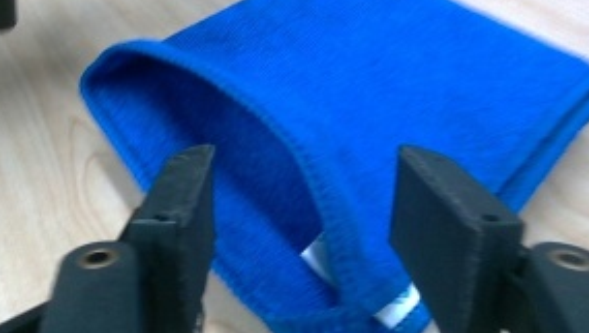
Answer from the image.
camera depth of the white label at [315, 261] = 0.132 metres.
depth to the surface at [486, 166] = 0.143 metres.
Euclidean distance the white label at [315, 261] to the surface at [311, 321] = 0.028 metres.
